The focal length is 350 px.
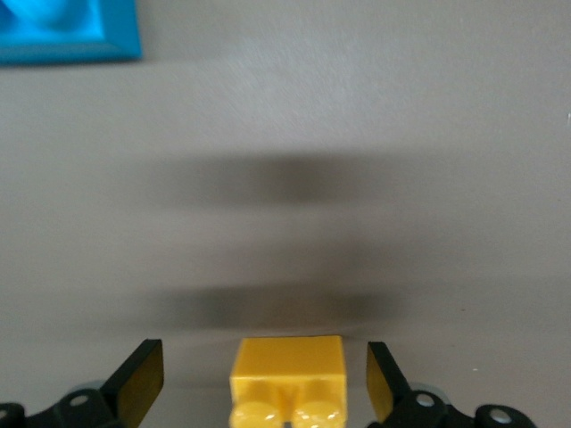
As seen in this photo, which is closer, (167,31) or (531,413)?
(167,31)

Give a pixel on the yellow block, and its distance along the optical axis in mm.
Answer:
(287,381), 190 mm

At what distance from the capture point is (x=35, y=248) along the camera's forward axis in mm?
211

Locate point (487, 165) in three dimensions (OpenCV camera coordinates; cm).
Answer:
(11.0, -2.9, 19.0)

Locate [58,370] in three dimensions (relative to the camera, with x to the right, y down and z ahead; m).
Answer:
(-0.156, 0.103, 0.232)

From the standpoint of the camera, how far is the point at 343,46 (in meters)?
0.178

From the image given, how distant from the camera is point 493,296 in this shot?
0.685ft

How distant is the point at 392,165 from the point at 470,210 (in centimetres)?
5.3

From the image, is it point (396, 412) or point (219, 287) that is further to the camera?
point (219, 287)

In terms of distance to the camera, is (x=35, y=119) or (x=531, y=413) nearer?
(x=35, y=119)

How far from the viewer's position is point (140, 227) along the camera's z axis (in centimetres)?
20.6

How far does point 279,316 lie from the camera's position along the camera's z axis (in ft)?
0.714

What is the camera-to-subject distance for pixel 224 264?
0.687ft

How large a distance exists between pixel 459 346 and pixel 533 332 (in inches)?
1.80

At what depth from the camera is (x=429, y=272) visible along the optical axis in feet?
0.677

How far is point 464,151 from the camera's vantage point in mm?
188

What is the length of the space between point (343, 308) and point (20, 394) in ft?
0.753

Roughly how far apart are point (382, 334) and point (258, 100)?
160mm
